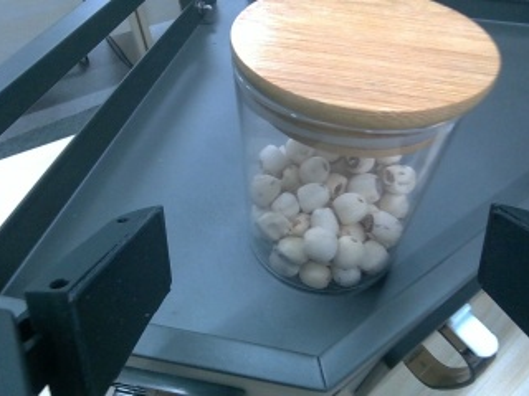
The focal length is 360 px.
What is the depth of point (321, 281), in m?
0.135
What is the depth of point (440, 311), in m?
0.137
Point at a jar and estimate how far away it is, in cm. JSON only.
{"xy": [362, 73], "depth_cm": 8.4}
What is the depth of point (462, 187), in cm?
18.1
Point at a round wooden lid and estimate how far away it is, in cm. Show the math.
Pixel: (382, 65)
Endpoints: (237, 65), (498, 65)
Size in the image = 498 - 237 = 261 px
True size ≈ 6.5 cm
Depth = focal length * true size / size in the image = 360 * 6.5 / 261 = 9.0 cm
